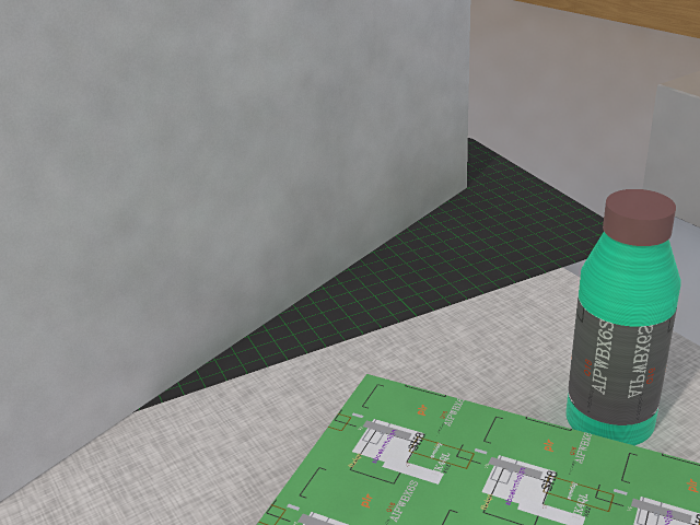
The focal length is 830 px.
If I drew a straight line from the bottle at (625,319) to the spot at pixel (150,20), how long would it be in inches? Digits only.
=> 10.1
Along the viewing direction, how far away is the bottle at (625,319) in inches? Digits only.
=> 14.7
How far back from the lens is the spot at pixel (684,266) in inches? Digits only.
=> 81.7
How far are the spot at pixel (82,68) and the spot at pixel (684,266) from each other in inches? Digits only.
=> 77.2
From the camera, how far is the spot at pixel (25,506) in inches? Digits only.
=> 15.8
I'm wondering how far the spot at pixel (461,404) is from the spot at pixel (665,446). Measure in inches. Digits only.
=> 4.1
